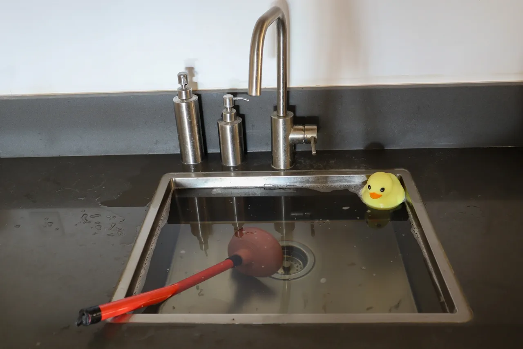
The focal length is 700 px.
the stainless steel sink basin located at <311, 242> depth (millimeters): 1426
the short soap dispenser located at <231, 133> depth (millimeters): 1514
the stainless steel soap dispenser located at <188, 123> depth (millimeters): 1508
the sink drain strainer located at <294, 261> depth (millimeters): 1394
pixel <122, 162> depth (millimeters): 1597
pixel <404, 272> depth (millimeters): 1329
